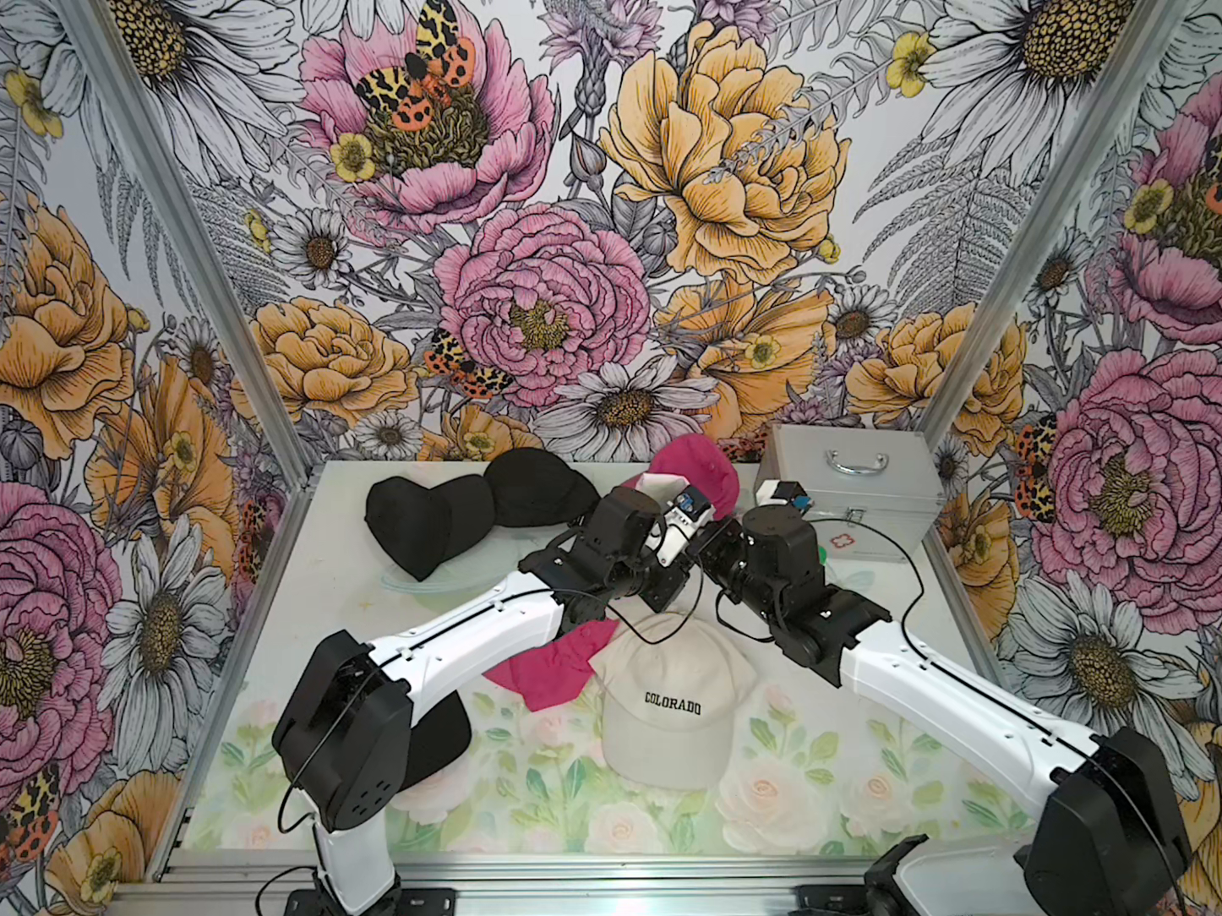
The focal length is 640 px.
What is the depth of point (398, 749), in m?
0.481
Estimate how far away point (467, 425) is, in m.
1.203
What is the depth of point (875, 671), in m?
0.546
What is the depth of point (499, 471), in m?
1.235
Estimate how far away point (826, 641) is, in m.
0.578
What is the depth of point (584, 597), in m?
0.620
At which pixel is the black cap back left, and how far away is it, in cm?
(389, 505), 112.3 cm
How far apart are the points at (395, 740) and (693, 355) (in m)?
0.829
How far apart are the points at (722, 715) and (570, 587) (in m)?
0.406
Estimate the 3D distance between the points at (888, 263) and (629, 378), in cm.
43.2
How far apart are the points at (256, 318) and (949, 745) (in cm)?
109.4
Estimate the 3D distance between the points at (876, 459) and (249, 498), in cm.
105.1
